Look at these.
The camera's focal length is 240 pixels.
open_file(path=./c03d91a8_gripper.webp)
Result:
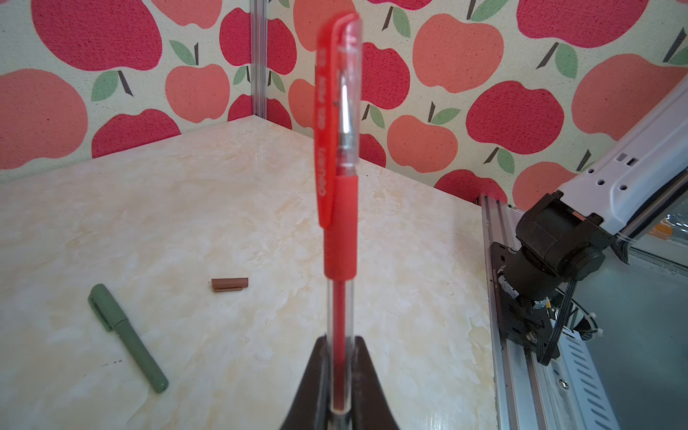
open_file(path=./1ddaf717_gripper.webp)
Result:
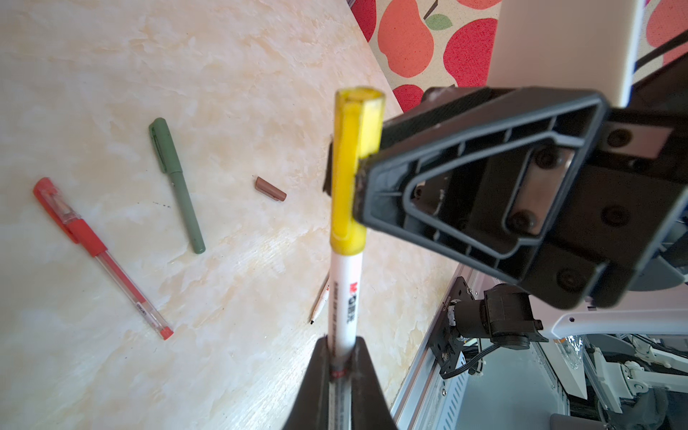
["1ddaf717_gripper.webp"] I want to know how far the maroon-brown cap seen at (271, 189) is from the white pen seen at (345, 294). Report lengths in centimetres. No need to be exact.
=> 26 cm
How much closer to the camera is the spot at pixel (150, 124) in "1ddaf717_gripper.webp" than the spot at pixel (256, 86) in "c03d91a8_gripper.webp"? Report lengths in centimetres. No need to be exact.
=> 53 cm
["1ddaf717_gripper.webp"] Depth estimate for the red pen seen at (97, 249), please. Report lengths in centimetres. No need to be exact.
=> 19 cm
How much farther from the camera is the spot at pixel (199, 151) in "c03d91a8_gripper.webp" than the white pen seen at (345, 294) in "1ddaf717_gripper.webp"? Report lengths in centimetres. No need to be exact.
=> 46 cm
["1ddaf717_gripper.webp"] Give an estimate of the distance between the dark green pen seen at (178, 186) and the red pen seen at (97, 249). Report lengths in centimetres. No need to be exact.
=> 8 cm
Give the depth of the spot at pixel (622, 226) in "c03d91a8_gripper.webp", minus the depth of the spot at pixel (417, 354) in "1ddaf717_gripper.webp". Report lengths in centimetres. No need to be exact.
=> -13 cm
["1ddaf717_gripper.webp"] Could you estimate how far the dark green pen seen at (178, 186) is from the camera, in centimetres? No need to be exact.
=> 24 cm
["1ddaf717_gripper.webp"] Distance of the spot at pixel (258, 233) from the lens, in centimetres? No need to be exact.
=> 29 cm
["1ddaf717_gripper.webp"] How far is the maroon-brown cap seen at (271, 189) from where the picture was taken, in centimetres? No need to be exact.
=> 31 cm
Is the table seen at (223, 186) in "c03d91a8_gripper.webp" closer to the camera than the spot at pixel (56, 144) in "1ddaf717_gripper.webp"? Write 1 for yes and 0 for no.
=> 0
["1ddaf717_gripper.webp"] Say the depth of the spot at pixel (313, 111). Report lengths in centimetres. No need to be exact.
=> 42 cm
